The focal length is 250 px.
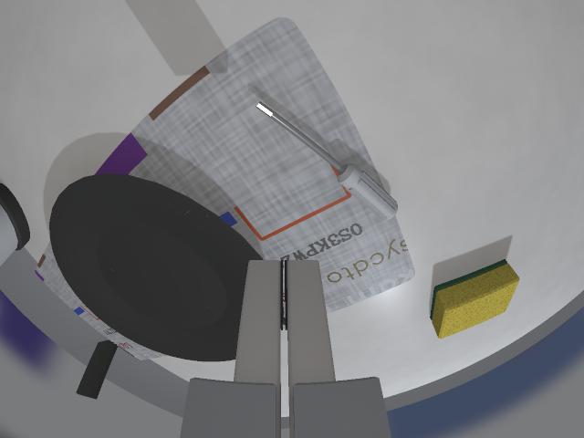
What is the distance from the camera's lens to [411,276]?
0.697 ft

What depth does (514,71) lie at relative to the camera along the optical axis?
0.11m

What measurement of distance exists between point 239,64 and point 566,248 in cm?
43.9

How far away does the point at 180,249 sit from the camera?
19.1cm

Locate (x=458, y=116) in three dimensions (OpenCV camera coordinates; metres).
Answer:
(0.111, -0.068, 0.135)

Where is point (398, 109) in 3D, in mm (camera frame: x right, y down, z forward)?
(65, -67, 136)

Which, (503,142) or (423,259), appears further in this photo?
(423,259)

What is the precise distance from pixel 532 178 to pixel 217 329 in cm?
34.8

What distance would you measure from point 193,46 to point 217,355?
0.30 meters

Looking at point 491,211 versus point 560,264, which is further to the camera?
point 560,264

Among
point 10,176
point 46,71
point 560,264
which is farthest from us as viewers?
point 560,264

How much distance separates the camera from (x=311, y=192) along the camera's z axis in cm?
16.8

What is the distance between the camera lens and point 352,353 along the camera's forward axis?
290mm

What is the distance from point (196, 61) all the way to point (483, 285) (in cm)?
29.9

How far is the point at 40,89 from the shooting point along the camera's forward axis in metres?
0.11

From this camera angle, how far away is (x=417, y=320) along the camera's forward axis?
0.833 ft

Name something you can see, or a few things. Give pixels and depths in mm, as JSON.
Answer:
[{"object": "plate", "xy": [152, 265], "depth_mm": 202}, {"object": "screwdriver", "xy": [346, 173], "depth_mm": 146}, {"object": "sponge", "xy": [473, 298], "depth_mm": 190}]

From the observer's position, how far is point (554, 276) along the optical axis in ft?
0.76
